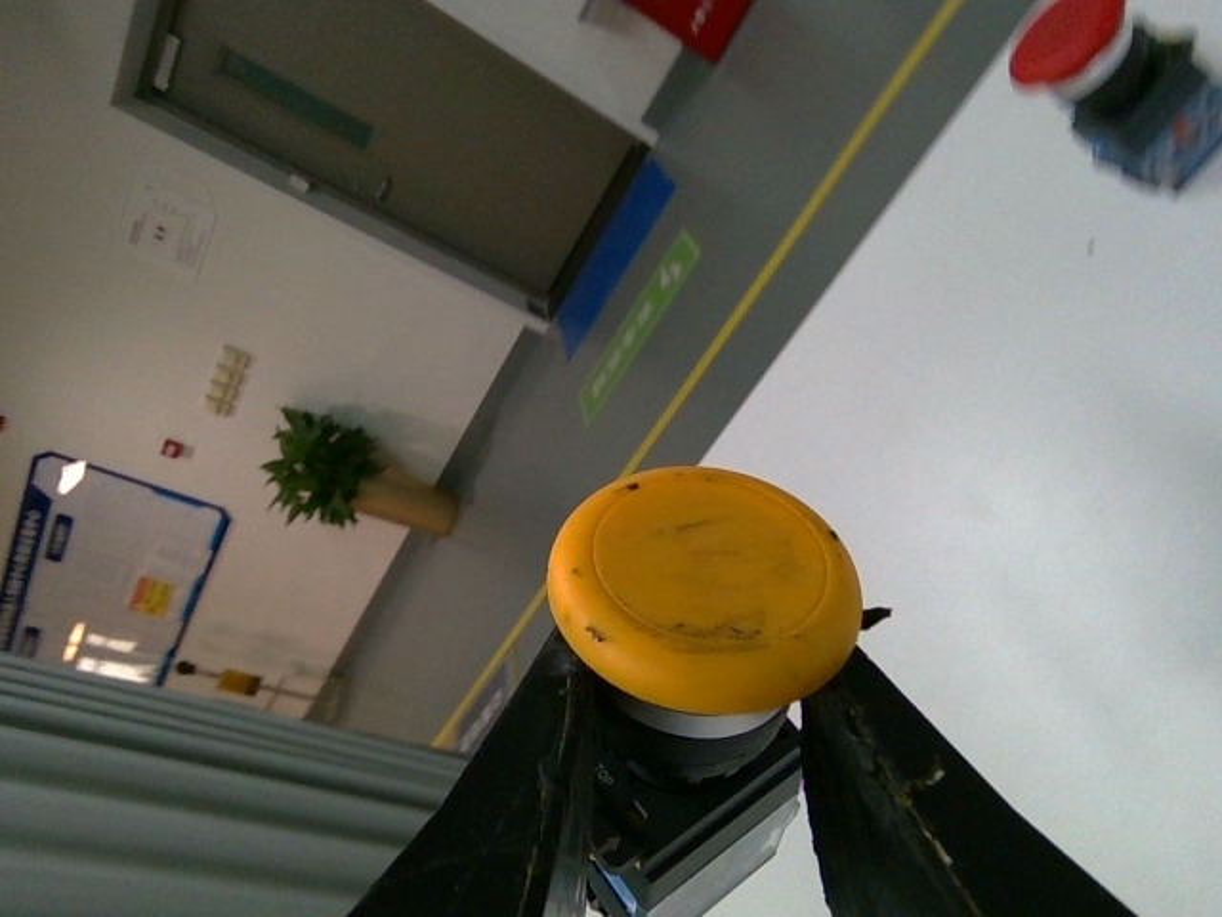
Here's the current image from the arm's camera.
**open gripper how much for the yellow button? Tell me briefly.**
roughly 3.5 centimeters

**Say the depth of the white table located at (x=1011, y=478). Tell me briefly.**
29.6 centimeters.

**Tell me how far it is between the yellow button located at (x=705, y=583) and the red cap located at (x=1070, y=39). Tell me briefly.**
26.2 centimeters or so.

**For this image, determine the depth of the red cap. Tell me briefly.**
Its depth is about 24.5 centimeters.

